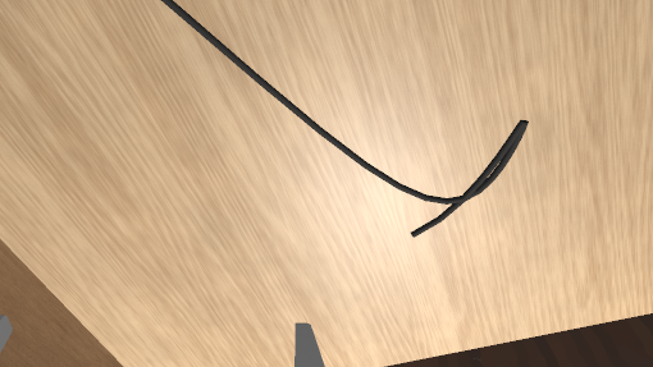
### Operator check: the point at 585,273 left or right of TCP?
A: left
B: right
B

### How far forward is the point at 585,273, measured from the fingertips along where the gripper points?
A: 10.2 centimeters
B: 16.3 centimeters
B

